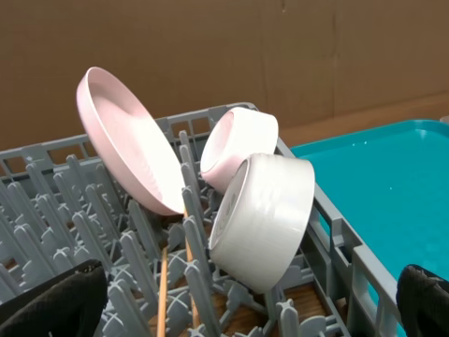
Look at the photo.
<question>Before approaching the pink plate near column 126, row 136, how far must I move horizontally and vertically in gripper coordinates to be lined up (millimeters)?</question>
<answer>left by 154 mm / down by 53 mm</answer>
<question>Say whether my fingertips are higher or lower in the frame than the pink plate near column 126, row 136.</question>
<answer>lower</answer>
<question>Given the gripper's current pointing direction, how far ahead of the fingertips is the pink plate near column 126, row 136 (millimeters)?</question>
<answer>about 276 mm</answer>
